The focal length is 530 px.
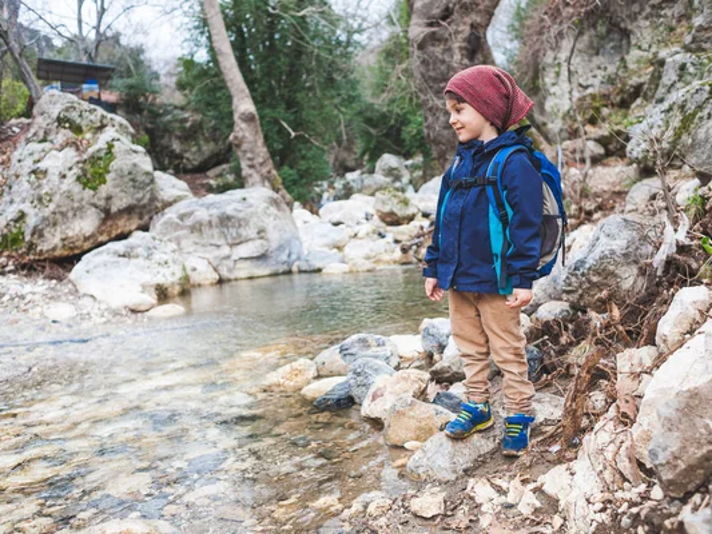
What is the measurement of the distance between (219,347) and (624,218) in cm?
317

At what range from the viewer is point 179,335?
4.93 metres

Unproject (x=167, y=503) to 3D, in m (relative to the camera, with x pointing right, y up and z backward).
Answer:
(-0.72, -0.90, -2.04)

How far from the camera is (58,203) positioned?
703 cm

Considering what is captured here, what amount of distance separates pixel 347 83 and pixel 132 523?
48.4ft

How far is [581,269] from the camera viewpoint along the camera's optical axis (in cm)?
298

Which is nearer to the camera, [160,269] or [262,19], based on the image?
[160,269]

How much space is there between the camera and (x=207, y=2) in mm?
11787

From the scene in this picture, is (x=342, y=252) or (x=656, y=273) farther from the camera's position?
(x=342, y=252)

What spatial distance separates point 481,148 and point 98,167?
6890 mm

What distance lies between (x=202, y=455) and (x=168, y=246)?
5651mm

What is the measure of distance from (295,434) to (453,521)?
114 cm

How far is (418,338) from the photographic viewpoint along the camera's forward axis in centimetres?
400

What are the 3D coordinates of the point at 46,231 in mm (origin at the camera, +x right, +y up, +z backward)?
(-4005, 458, -6920)

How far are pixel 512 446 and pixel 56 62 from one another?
47.9 ft

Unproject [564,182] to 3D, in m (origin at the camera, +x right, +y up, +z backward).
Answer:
(2.65, 1.08, -6.75)

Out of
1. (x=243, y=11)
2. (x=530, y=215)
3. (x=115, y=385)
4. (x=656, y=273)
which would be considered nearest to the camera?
(x=530, y=215)

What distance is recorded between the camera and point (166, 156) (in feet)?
56.4

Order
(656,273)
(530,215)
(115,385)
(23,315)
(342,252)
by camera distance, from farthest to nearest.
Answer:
(342,252)
(23,315)
(115,385)
(656,273)
(530,215)

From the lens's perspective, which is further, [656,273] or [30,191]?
[30,191]

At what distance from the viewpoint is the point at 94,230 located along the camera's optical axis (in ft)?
24.1

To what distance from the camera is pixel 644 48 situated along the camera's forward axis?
965 centimetres

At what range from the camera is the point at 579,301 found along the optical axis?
3.06 meters
